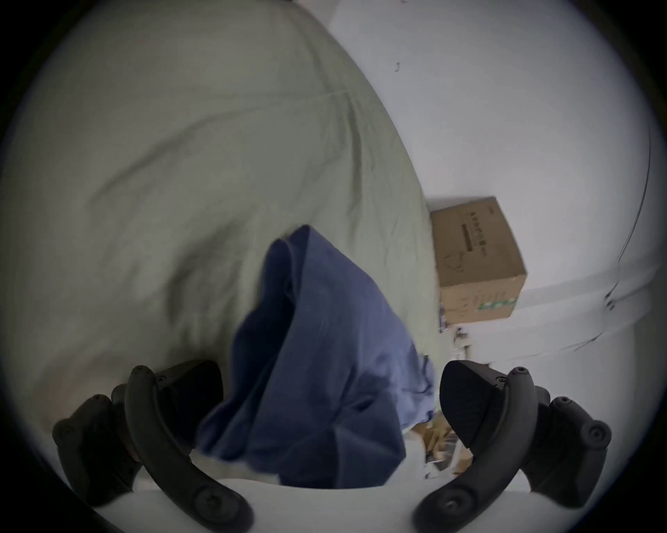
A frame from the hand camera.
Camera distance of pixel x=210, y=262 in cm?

About 8.2 cm.

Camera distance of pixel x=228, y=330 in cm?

About 8.6 cm.

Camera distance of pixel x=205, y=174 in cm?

About 8.2 cm.

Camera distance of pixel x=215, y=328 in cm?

About 8.1 cm.

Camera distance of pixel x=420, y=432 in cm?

About 101.2 cm.

